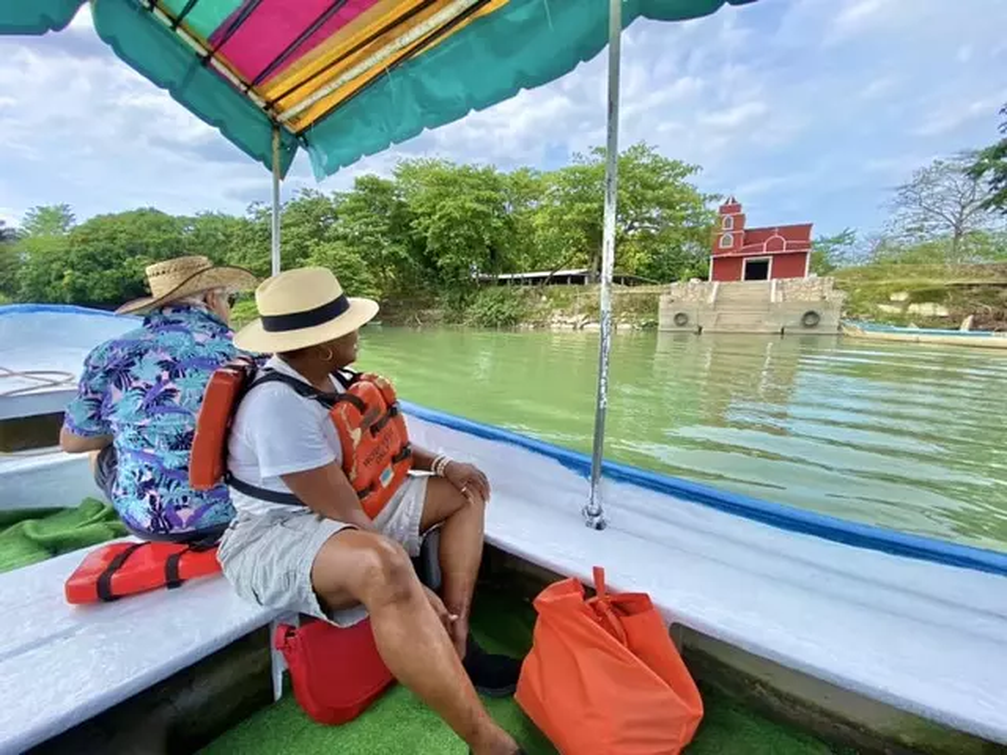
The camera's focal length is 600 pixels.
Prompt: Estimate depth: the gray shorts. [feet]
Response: 4.4

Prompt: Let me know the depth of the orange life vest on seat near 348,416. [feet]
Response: 4.7

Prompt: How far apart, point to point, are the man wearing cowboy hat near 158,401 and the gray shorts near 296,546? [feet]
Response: 1.9

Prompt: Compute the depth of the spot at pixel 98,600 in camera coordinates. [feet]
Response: 4.6

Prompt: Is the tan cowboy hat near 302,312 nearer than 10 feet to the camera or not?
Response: yes

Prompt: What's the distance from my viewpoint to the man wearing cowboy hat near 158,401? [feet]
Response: 5.1

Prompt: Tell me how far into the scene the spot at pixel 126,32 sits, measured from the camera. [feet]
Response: 6.9

